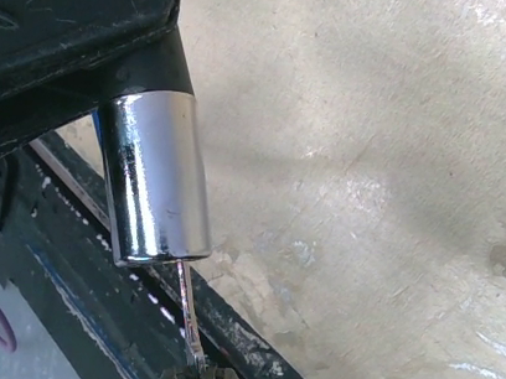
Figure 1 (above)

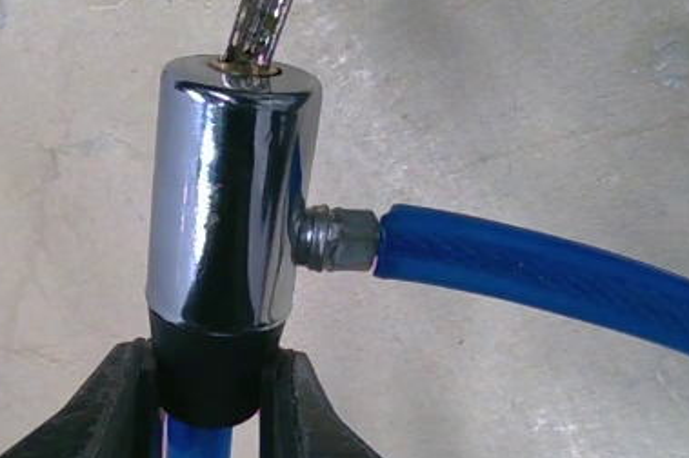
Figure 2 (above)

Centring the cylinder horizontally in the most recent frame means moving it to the right.
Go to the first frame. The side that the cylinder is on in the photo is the left.
